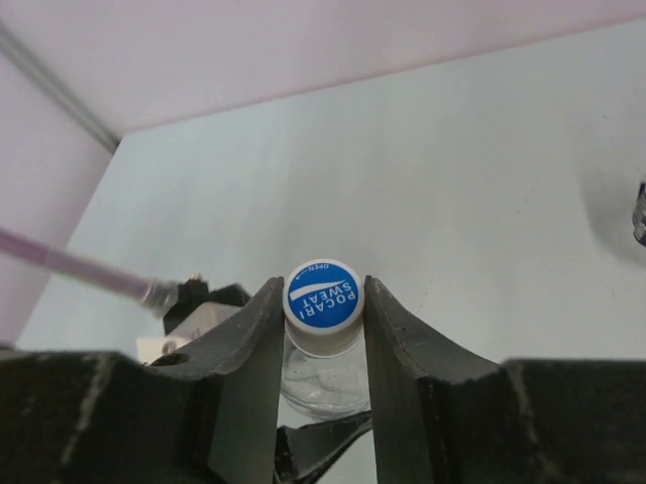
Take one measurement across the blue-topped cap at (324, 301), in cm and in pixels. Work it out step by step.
Real size ~ 3.4 cm
Opposite edges: (324, 259), (324, 356)
Size in pixels = 356 - 259 = 97 px
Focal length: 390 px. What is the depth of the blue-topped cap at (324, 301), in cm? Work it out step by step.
Distance = focal length * real size / size in pixels = 390 * 3.4 / 97 = 13.7 cm
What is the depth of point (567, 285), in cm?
38.1
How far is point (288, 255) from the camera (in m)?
0.522
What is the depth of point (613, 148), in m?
0.444
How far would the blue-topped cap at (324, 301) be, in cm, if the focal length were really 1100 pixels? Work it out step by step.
Distance = focal length * real size / size in pixels = 1100 * 3.4 / 97 = 38.6 cm
